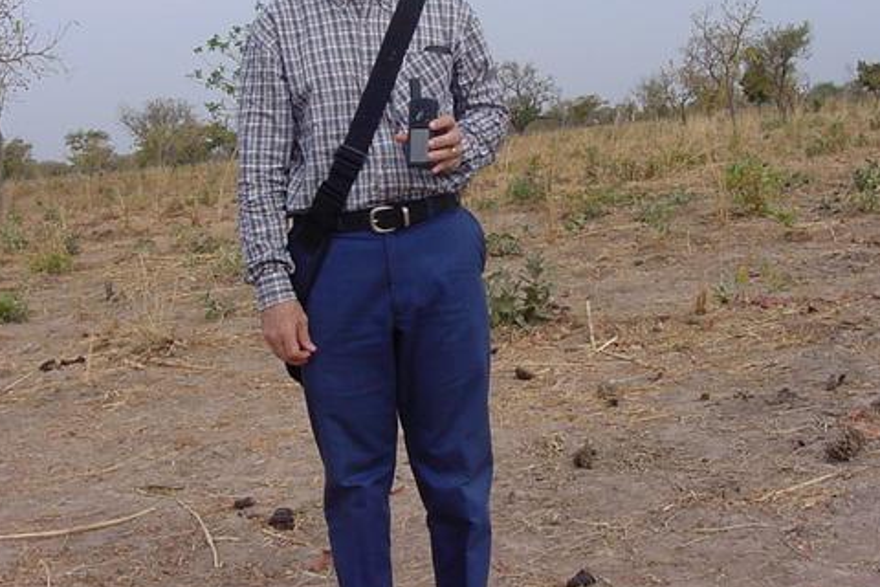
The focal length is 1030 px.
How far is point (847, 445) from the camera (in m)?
3.140
